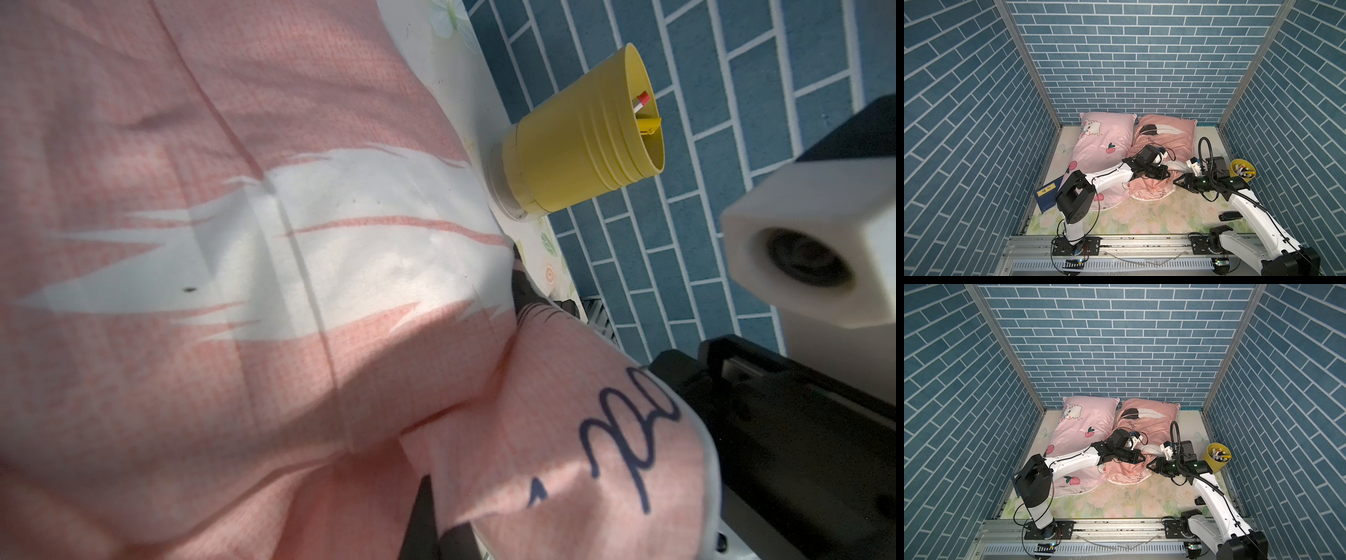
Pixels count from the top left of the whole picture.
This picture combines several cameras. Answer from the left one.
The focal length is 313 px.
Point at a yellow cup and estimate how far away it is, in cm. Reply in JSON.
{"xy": [572, 159], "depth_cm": 31.8}
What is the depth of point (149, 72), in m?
0.083
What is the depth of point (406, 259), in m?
0.100
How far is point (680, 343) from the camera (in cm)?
53.0
